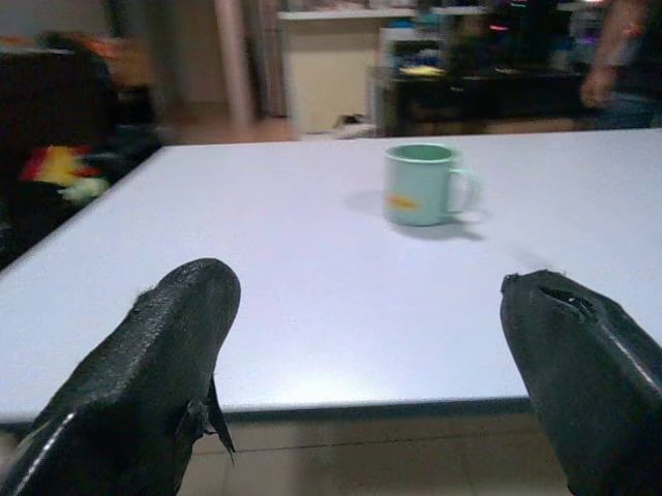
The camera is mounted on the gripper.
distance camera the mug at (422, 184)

47 centimetres

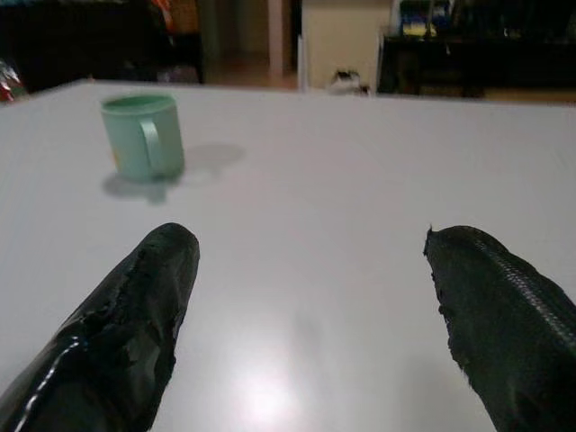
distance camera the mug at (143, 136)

36 centimetres

